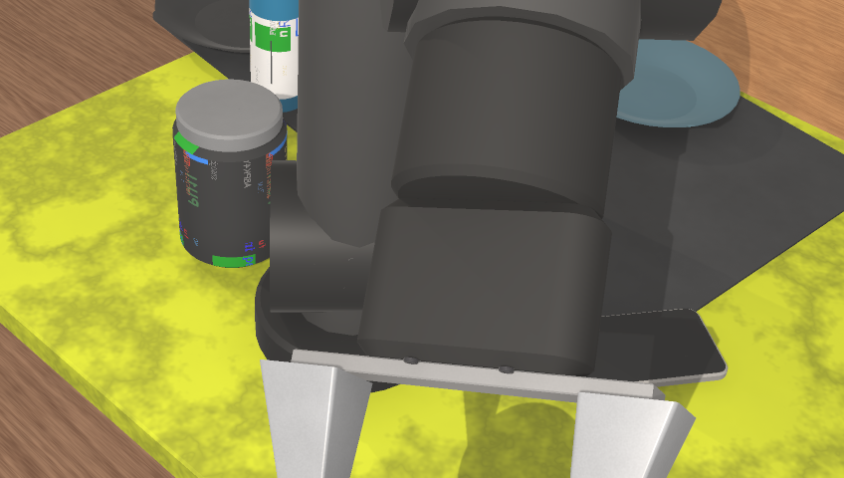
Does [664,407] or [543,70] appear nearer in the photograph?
[664,407]

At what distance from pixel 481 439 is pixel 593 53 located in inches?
18.96

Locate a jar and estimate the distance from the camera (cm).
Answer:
[227,169], 87.0 cm

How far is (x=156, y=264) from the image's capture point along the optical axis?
93.8cm

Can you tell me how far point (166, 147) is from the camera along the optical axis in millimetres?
1057

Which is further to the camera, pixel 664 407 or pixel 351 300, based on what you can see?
pixel 351 300

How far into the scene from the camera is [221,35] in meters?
1.199

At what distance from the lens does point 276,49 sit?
1063 mm

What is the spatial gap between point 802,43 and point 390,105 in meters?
0.894

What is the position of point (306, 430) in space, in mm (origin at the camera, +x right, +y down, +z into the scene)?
(-39, 65, 395)

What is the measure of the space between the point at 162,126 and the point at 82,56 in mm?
1418

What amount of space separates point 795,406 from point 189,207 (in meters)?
0.487

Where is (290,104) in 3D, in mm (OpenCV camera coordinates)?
(-125, -128, 1107)

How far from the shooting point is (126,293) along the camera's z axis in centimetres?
91.0

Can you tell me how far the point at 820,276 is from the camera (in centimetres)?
99.2

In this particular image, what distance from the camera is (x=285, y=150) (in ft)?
2.964

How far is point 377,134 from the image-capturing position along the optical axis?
28.26 inches

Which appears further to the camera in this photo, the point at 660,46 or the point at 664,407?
the point at 660,46
